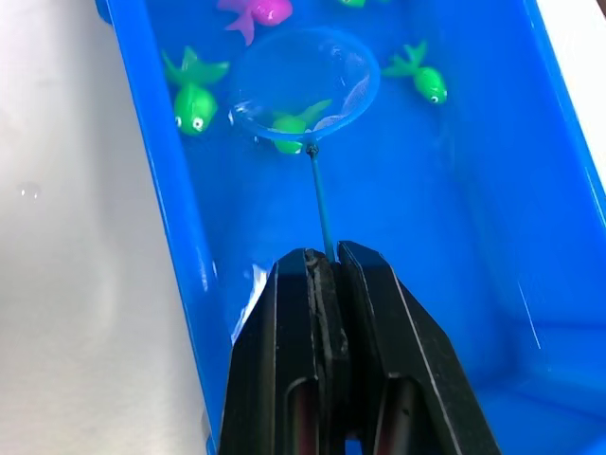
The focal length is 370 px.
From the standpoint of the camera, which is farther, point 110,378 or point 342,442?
point 110,378

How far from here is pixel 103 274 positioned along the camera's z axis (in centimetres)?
14.6

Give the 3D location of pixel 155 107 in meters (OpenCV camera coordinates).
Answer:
(-0.045, -0.036, 0.113)

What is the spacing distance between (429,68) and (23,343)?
22.6cm

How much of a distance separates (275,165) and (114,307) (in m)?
0.09

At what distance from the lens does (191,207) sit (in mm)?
108

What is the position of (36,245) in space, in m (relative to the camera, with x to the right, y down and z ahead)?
(-0.103, 0.008, 0.142)

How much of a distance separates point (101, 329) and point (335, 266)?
109 mm

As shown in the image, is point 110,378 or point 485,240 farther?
point 485,240

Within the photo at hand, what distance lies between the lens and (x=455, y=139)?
0.20 meters

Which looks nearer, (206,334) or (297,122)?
(206,334)

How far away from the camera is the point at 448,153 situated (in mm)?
203

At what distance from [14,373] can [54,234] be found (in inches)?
2.05

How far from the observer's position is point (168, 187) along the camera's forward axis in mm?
107

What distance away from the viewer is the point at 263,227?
16.6cm

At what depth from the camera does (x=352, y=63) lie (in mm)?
166

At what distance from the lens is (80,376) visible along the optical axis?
0.456ft
